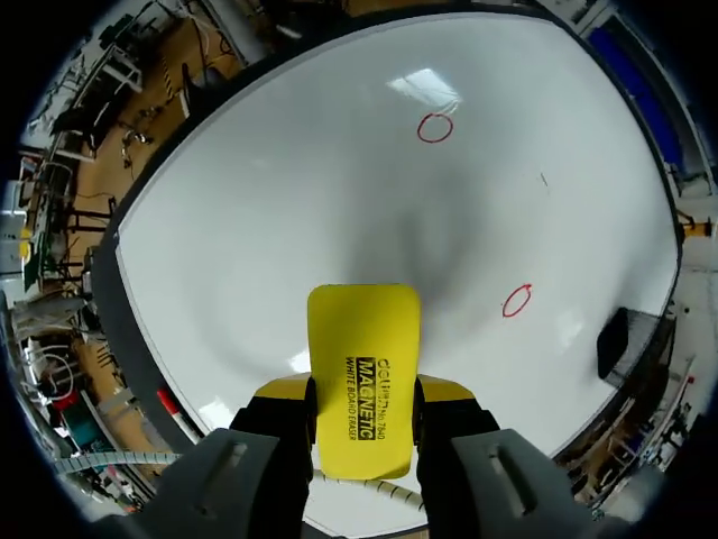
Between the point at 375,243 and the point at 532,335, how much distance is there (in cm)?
16.1

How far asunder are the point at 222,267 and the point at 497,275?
22.5 cm

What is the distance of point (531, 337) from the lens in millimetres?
167

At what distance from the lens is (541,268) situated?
6.43 inches

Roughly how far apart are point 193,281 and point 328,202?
5.66 inches

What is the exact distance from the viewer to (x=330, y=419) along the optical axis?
0.298 ft

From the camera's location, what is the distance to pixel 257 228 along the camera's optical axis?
171 mm

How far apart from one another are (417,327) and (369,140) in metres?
0.145

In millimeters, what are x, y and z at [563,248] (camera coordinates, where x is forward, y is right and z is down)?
(161, 185, -24)

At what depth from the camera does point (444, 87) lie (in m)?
0.157

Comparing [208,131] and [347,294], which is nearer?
[347,294]

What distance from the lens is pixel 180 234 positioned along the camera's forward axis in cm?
17.5

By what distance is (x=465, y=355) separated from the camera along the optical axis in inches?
6.72

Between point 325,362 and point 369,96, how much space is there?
7.98 inches

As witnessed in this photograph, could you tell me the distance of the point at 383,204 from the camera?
0.546 feet

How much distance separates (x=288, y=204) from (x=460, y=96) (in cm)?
18.2

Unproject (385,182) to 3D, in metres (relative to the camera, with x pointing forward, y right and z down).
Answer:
(0.165, 0.015, -0.068)

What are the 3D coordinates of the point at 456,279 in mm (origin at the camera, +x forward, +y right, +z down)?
(168, 68, 3)

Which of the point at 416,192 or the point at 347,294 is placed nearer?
the point at 347,294

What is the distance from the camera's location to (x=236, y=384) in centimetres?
18.1
